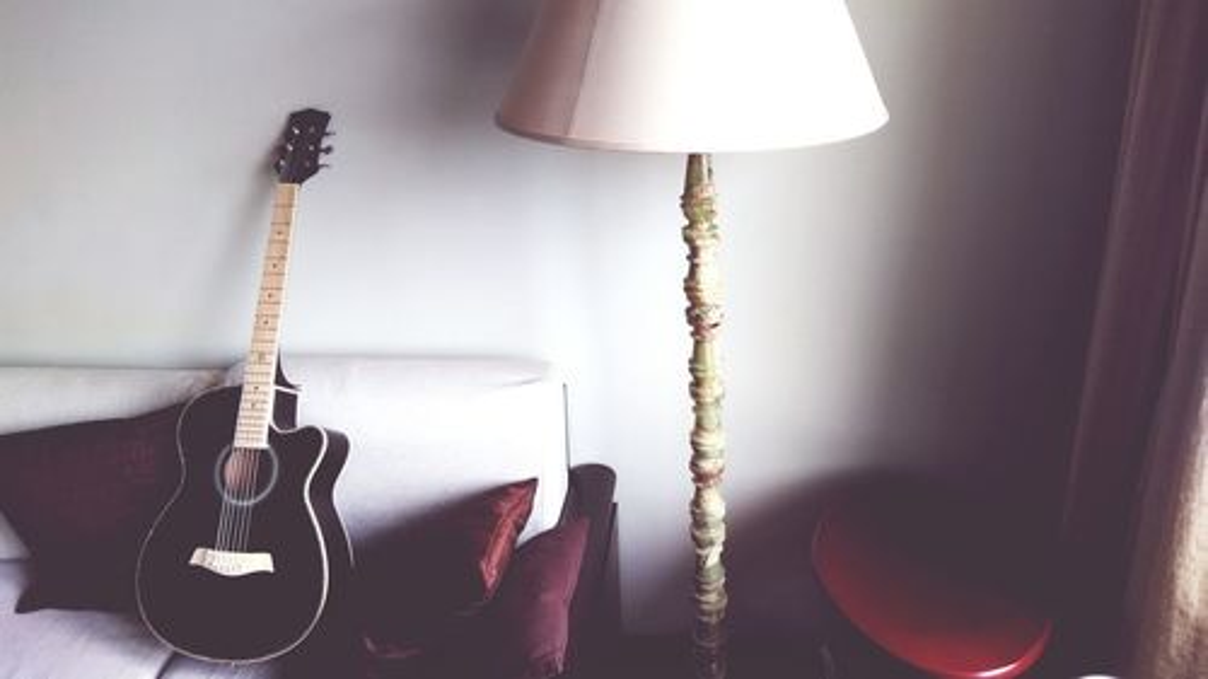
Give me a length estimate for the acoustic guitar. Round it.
1.0 metres
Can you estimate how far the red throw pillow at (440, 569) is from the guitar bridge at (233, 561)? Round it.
0.4 metres
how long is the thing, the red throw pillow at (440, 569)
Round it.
0.4 metres
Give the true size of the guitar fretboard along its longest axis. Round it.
0.5 metres
